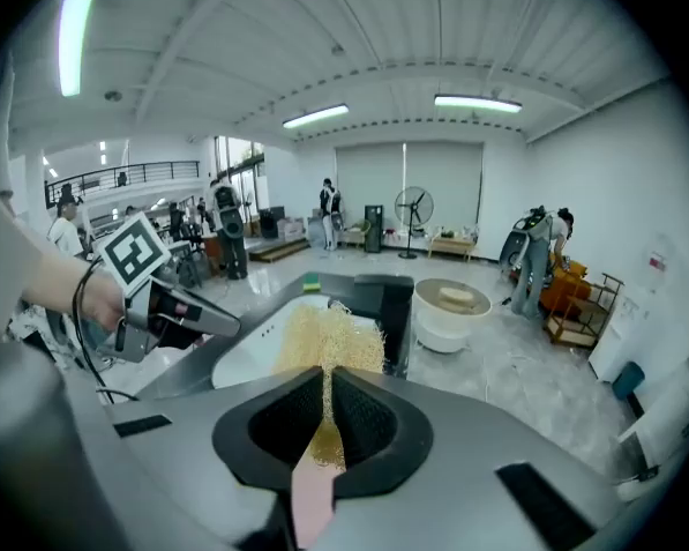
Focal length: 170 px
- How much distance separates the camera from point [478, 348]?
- 125 cm
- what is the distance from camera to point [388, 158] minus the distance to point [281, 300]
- 289 cm
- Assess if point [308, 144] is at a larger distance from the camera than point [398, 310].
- yes
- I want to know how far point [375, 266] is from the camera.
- 305 cm
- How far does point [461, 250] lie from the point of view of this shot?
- 326 cm
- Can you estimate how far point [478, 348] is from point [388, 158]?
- 389 cm
